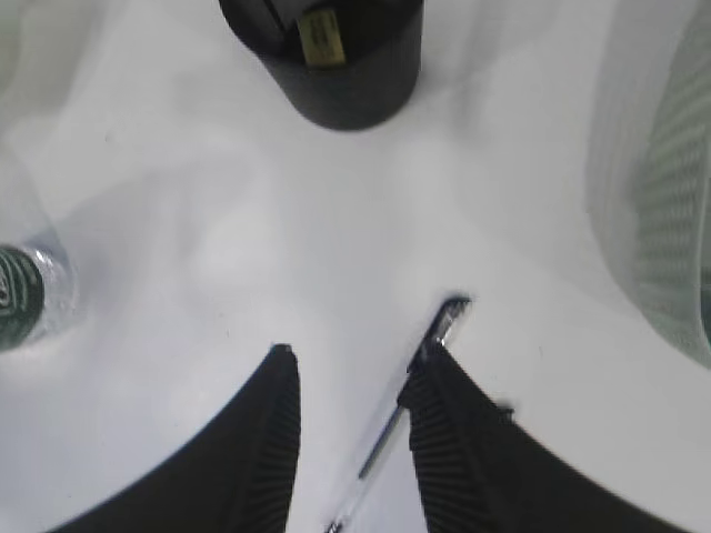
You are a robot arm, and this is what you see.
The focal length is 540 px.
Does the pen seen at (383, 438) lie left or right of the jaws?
right
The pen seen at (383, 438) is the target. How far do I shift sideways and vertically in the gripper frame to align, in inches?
0.7 inches right, 5.7 inches down
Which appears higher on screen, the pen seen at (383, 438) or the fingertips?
the fingertips
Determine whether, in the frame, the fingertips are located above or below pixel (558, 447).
above
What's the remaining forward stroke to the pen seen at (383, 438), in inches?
4.9 inches
